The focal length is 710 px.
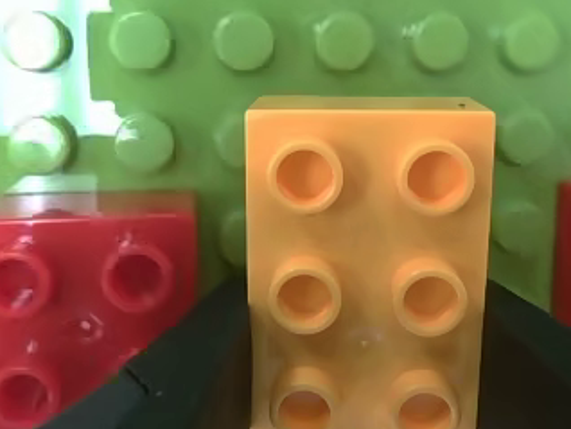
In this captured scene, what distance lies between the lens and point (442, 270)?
92 mm

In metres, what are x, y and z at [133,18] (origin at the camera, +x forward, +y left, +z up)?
(0.110, 0.024, 0.031)

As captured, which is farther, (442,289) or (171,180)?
(171,180)

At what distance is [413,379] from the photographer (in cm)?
9.7

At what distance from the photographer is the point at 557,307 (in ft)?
0.42

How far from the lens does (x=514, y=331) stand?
85 millimetres

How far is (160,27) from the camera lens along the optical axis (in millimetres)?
110

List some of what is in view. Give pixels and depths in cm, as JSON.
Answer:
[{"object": "yellow brick", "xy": [368, 291], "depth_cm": 9.6}]

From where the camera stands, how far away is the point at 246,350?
90 mm

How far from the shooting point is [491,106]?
0.396ft

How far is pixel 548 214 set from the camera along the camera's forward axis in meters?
0.13

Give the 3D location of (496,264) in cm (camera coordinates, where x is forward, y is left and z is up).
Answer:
(12.7, -3.8, -0.9)

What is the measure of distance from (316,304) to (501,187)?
47 mm

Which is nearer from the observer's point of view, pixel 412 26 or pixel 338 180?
pixel 338 180

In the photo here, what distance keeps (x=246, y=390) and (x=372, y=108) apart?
0.04 m
